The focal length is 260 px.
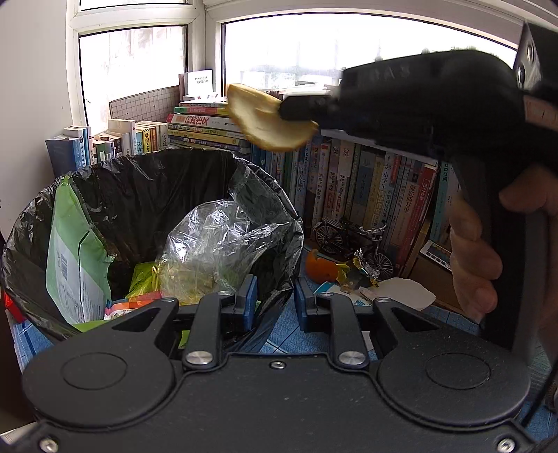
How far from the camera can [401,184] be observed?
0.399 m

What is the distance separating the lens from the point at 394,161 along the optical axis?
38.3cm

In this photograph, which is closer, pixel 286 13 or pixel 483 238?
pixel 483 238

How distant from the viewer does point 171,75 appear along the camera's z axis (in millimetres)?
705

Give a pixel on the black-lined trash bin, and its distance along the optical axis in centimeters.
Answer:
(150, 177), 32.3 centimeters

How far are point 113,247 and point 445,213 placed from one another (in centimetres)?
51.9

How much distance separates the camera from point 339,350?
0.206 feet

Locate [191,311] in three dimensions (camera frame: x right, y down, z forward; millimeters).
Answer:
(-32, 34, 89)

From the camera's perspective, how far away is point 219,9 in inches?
24.05

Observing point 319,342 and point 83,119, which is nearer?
point 319,342

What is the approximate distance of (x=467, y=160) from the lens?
95 millimetres

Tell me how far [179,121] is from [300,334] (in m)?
0.556

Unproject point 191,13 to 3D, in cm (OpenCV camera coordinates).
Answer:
(-27.8, -66.9, 61.2)

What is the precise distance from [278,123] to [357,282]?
342 mm

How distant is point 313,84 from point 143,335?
623 mm

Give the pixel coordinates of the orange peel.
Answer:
[266, 120]

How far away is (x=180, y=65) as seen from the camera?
71.3 cm

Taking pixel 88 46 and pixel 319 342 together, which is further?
pixel 88 46

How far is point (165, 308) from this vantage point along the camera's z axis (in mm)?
84
